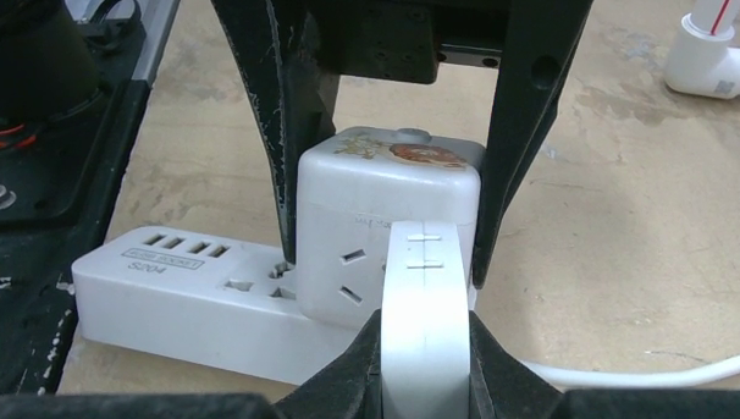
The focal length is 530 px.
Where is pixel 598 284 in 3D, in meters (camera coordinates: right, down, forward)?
(0.113, 0.037, 0.250)

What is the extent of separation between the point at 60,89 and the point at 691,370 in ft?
1.193

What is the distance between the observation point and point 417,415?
3.68 inches

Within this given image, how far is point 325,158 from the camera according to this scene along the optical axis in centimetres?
16.3

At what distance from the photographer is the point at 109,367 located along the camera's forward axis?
240 millimetres

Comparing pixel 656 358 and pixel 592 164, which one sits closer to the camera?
pixel 656 358

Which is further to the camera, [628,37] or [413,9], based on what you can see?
[628,37]

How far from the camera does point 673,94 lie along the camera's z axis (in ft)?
1.141

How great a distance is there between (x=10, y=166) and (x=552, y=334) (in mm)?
303

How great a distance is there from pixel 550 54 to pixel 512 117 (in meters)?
0.021

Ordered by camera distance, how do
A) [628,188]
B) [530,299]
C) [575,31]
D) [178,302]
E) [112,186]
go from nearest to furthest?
1. [575,31]
2. [178,302]
3. [530,299]
4. [628,188]
5. [112,186]

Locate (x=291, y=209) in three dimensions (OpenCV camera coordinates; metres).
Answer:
(-0.026, 0.000, 0.182)

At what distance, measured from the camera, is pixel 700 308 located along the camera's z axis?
236 mm

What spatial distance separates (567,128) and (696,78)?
96 mm

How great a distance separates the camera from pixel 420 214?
0.157 meters

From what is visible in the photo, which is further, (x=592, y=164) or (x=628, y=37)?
(x=628, y=37)

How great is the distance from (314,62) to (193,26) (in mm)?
287

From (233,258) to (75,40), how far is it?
7.55 inches

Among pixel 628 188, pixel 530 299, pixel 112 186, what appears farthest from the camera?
pixel 112 186

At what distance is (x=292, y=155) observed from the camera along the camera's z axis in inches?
6.85

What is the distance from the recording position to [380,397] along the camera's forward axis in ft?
0.262

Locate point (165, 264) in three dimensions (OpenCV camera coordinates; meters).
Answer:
(-0.080, 0.022, 0.220)

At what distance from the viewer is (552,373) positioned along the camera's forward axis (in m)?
0.219
